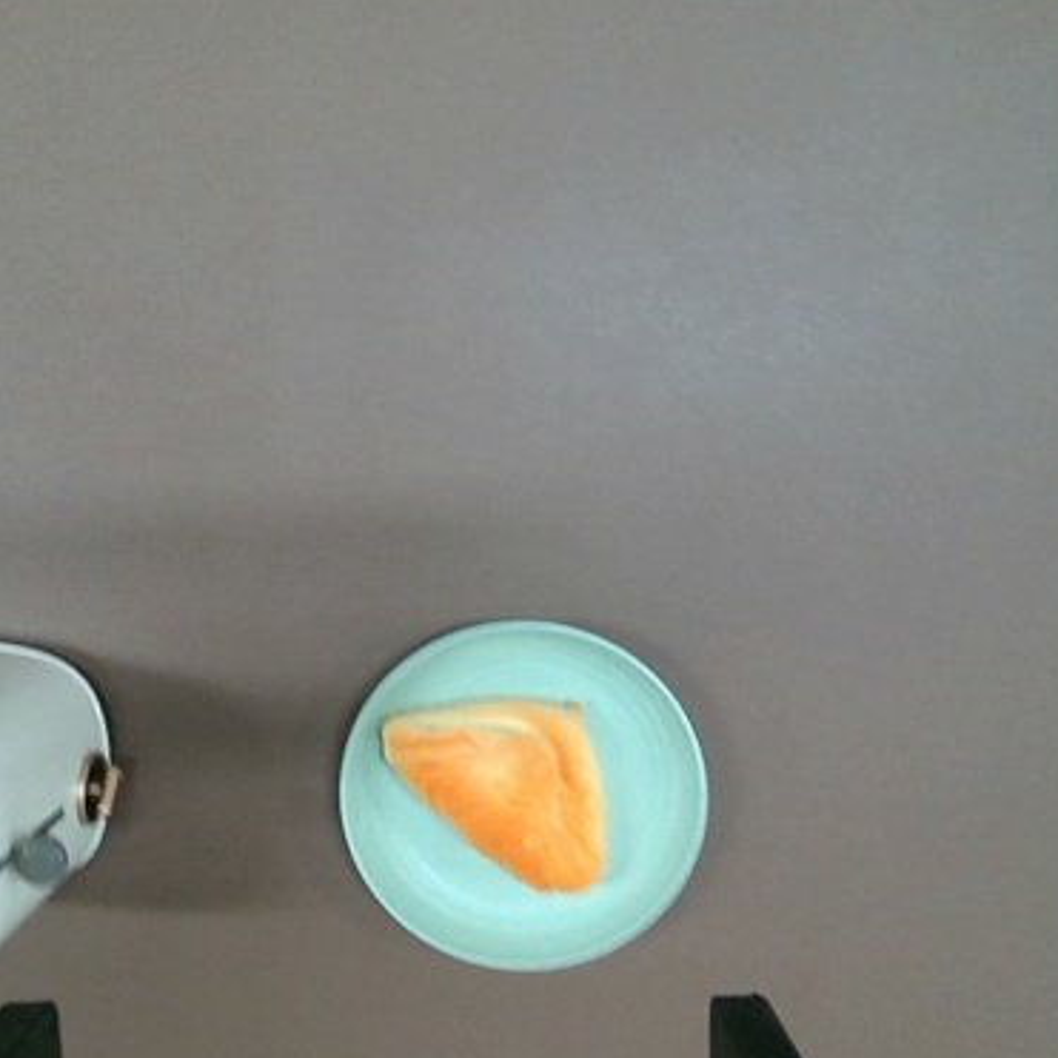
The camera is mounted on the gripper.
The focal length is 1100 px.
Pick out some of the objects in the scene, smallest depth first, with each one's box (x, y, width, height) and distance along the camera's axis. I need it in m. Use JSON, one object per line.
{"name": "orange bread slice", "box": [382, 699, 225, 194], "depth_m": 0.574}
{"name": "light green plate", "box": [339, 622, 368, 348], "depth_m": 0.627}

